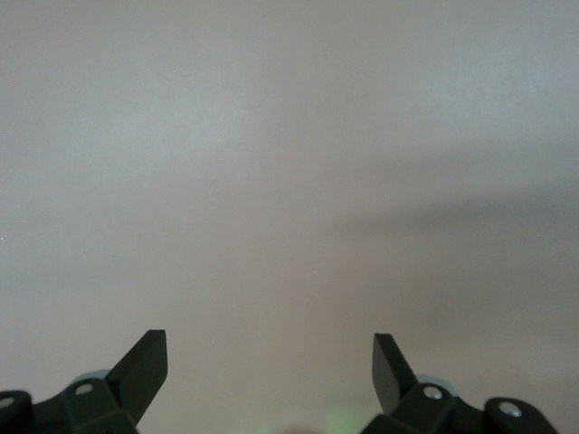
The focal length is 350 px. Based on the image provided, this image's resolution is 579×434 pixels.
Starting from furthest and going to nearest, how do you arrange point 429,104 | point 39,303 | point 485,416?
point 39,303 → point 429,104 → point 485,416

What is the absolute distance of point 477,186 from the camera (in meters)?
0.576

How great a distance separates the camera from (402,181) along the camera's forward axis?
57.7 cm

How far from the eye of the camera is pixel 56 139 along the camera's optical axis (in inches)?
22.62

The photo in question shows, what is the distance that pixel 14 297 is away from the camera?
2.079 feet

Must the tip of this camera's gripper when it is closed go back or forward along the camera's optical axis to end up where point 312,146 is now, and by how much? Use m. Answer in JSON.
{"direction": "forward", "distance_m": 0.405}

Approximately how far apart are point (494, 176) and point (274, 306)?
432 millimetres

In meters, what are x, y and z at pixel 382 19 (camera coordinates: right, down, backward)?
(0.136, -0.306, -0.528)

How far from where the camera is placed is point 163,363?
148mm

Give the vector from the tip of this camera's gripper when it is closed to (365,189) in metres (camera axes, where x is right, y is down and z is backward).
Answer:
(0.132, -0.114, -0.417)

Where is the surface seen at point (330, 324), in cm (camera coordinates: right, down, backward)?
(6.9, 18.6, -63.1)

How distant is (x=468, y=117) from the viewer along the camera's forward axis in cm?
55.4

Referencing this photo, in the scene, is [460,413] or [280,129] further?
[280,129]

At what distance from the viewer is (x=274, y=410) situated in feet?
2.199

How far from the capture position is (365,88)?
54.9cm

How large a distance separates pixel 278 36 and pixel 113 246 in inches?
17.51

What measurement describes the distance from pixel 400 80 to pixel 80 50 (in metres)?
0.505

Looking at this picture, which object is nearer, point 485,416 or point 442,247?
point 485,416

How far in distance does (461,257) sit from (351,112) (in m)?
0.310

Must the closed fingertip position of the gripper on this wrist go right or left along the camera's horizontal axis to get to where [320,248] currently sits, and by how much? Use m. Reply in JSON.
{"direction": "right", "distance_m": 0.059}

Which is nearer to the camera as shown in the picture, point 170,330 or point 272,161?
point 272,161

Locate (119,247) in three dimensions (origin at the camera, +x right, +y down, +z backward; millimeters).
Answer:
(-302, 46, -610)

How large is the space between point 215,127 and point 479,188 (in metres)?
0.445

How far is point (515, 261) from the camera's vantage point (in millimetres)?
600

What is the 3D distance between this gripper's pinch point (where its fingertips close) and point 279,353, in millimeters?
514

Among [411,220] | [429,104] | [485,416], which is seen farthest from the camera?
[411,220]

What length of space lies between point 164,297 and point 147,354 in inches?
21.11
